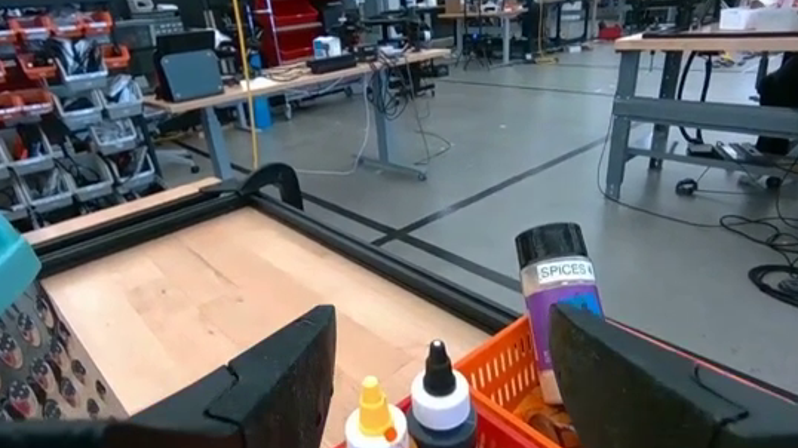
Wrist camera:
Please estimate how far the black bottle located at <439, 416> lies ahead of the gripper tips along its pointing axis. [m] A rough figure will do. ~0.08 metres
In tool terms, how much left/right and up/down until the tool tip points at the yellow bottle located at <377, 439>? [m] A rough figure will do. Left by 0.02 metres and down by 0.09 metres
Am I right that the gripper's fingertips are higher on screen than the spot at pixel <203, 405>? Yes
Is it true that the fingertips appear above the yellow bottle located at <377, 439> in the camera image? Yes
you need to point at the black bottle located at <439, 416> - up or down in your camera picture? Down
